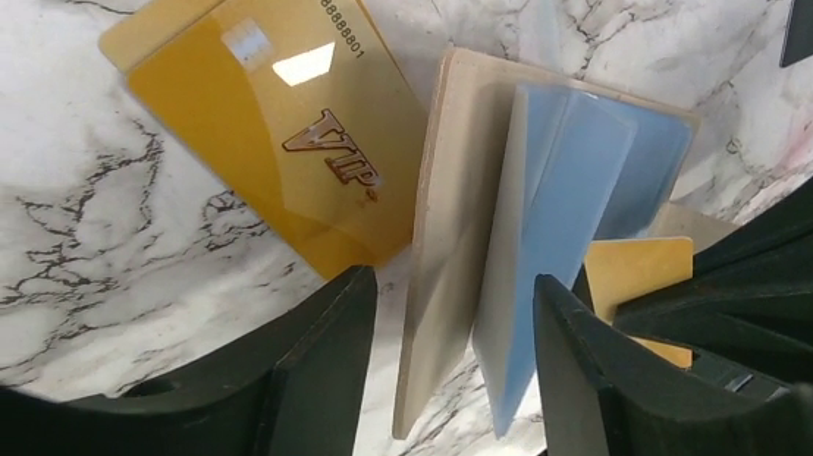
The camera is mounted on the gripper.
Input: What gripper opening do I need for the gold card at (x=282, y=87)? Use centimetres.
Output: 5.4 cm.
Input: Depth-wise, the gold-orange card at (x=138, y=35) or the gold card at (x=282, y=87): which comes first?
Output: The gold-orange card.
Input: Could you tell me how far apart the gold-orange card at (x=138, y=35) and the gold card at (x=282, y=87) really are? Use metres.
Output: 0.032 m.
